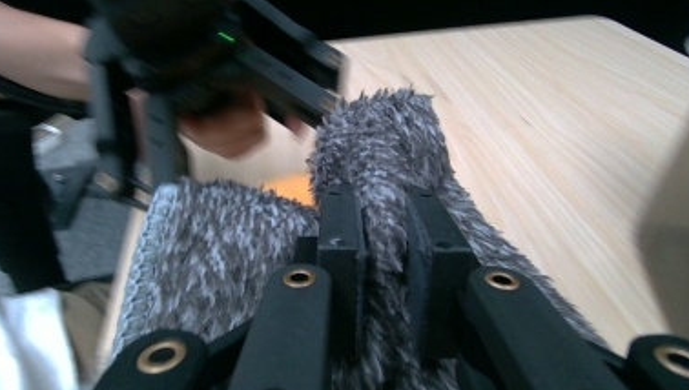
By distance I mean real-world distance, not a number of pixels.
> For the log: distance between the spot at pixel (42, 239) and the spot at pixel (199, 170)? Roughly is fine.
26 cm
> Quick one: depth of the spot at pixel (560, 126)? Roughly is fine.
37 cm
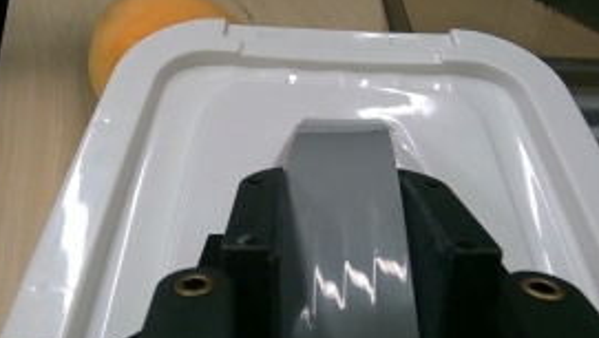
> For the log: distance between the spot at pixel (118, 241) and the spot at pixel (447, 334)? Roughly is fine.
8 cm
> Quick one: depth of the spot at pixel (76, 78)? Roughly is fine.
45 cm
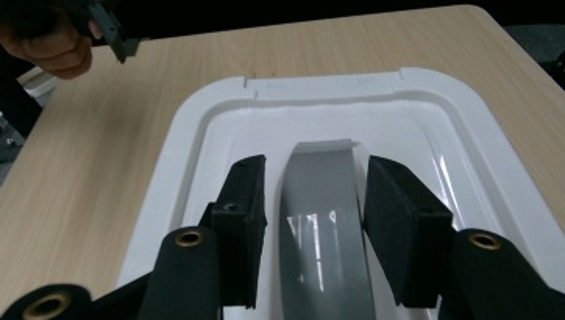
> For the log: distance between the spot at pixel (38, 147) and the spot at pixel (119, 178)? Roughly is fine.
12 cm
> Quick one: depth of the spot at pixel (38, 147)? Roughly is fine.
37 cm
